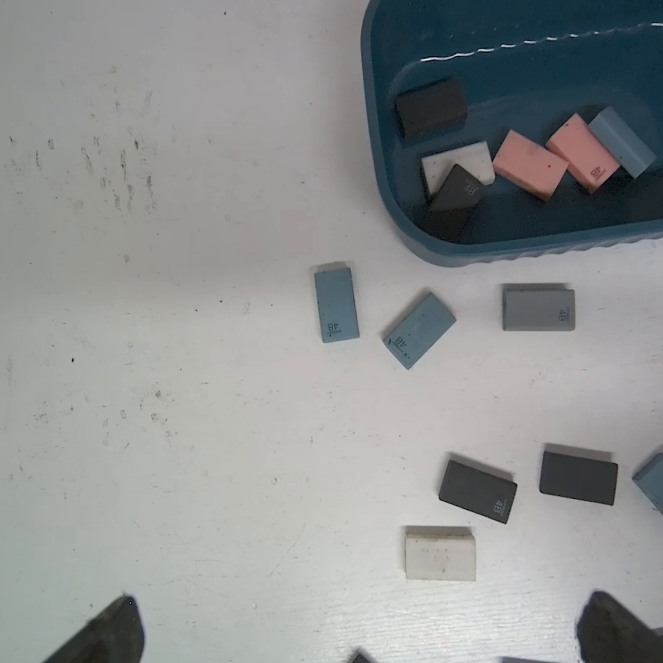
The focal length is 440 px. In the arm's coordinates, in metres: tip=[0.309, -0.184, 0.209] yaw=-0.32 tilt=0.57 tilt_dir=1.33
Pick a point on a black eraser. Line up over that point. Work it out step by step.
Black eraser: at (430, 108)
Going straight down, the gripper lands at: (378, 481)
Offset right in the image: about 0.036 m
Offset up in the image: about 0.230 m
Image right, in the arm's axes = (cos(yaw), sin(yaw)) = (cos(-0.32), sin(-0.32)) = (0.949, -0.315)
Image up, in the arm's axes = (-sin(yaw), cos(yaw)) = (0.315, 0.949)
Move = offset right * image right + offset up * image up = 0.036 * (0.949, -0.315) + 0.230 * (0.315, 0.949) = (0.107, 0.207) m
Goal = tip + move = (0.309, -0.184) + (0.107, 0.207) = (0.416, 0.023) m
Length of the move = sqrt(0.107^2 + 0.207^2) = 0.233 m
Already lined up (within 0.02 m)? 0.233 >= 0.02, so no
